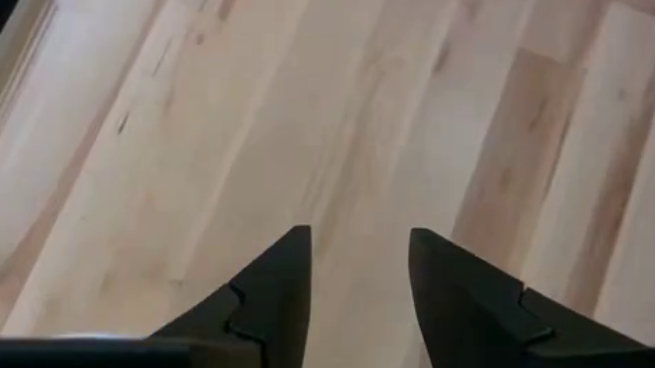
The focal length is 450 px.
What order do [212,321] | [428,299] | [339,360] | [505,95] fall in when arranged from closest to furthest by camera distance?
[212,321] → [428,299] → [339,360] → [505,95]

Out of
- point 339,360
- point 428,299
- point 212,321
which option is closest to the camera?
point 212,321

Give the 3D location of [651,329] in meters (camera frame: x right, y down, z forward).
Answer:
(0.178, 0.080, 0.248)

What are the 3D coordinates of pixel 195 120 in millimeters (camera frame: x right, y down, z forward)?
(-82, -40, 280)

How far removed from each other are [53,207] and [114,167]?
44 millimetres

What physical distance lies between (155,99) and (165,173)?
1.92 inches

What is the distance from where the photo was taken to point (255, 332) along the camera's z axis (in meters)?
0.060

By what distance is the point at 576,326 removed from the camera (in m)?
0.062

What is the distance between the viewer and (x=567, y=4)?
0.282m

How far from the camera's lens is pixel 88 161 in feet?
0.913

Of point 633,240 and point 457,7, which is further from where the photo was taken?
point 457,7

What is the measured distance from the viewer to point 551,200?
262 mm

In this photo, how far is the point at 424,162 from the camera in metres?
0.269

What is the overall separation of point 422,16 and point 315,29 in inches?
2.70

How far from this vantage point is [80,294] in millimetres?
265

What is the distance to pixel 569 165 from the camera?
26.5 centimetres

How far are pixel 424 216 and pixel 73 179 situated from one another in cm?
21.6

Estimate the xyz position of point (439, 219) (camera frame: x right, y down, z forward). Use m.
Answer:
(0.065, 0.021, 0.263)

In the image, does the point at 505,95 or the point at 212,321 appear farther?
the point at 505,95

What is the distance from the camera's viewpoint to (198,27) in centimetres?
29.0

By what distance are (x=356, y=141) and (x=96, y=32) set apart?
18.6 centimetres

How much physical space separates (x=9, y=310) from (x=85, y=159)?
0.099m

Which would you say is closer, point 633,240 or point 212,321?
point 212,321
